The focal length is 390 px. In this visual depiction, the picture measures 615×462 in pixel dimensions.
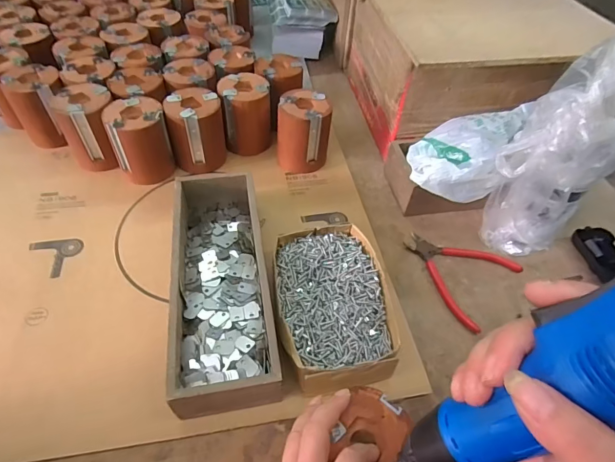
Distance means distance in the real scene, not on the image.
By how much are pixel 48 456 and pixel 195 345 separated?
0.540ft

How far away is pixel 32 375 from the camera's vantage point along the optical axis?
39.4 cm

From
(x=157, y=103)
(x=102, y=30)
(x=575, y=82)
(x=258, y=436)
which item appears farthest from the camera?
(x=102, y=30)

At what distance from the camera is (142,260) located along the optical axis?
49.0cm

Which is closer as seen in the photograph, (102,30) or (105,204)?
(105,204)

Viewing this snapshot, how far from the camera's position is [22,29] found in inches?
26.08

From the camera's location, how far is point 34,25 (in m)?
0.669

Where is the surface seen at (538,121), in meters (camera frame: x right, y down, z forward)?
(0.258, -0.123, 0.443)

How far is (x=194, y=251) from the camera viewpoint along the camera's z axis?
48.0cm

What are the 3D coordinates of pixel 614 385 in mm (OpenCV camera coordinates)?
(111, 56, 143)

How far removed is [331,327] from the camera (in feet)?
1.317

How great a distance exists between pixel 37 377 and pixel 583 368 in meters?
0.462

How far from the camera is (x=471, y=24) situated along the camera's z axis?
1.803 feet

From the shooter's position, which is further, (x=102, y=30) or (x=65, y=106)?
(x=102, y=30)

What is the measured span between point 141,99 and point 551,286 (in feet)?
1.799

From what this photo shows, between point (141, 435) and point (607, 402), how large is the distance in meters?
0.379

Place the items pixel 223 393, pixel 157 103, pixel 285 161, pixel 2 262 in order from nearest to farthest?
pixel 223 393, pixel 2 262, pixel 157 103, pixel 285 161

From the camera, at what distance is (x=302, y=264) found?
0.449m

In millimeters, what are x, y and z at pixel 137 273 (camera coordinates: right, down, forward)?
(-211, 53, 479)

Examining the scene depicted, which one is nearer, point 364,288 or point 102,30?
point 364,288

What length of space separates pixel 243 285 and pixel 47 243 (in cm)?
27.6

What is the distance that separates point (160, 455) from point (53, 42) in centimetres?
65.6

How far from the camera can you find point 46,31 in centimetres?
66.2
